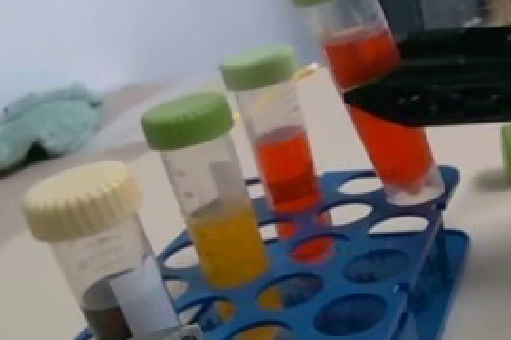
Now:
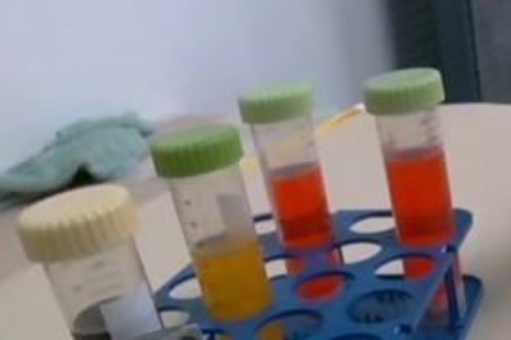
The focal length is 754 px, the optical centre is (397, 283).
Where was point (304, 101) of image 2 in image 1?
[285, 66]
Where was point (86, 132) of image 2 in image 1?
[35, 106]
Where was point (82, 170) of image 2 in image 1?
[36, 145]
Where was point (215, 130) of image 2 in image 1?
[203, 99]
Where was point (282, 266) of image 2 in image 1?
[273, 231]
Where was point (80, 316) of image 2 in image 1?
[88, 291]
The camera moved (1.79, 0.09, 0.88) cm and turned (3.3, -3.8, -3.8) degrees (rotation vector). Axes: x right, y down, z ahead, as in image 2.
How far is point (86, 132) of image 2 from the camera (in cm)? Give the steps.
In image 1: (35, 106)
Lens distortion: too large to triangulate
Depth by eye ~ 75.3 cm
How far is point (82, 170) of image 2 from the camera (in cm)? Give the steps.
In image 1: (36, 145)
Lens distortion: too large to triangulate
Depth by eye ~ 71.7 cm
